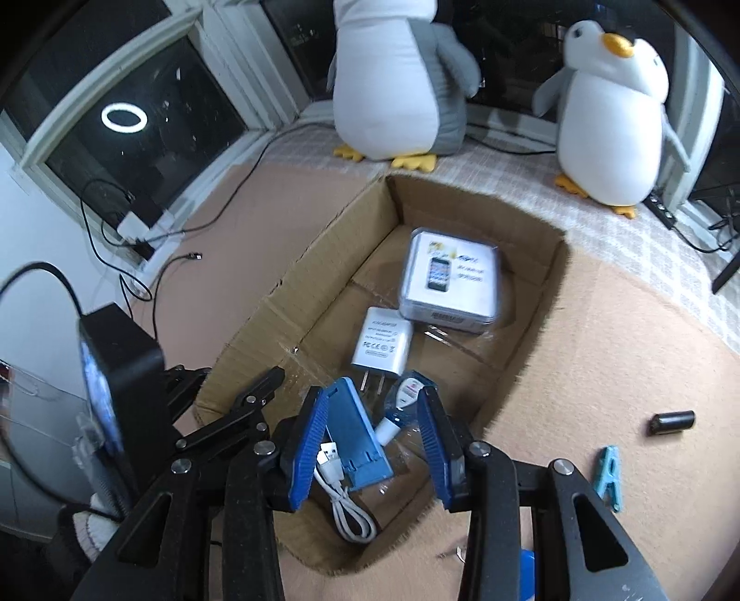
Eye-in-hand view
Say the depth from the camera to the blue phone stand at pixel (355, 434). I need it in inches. 7.2 in
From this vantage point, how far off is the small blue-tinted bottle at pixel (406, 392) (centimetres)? 18.7 cm
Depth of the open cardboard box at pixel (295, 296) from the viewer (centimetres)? 22.4 cm
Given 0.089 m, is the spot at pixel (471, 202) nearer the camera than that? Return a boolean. false
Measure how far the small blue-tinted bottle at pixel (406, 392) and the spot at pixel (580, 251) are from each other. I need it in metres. 0.208 m
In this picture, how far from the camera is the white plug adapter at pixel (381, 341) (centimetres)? 20.3 cm
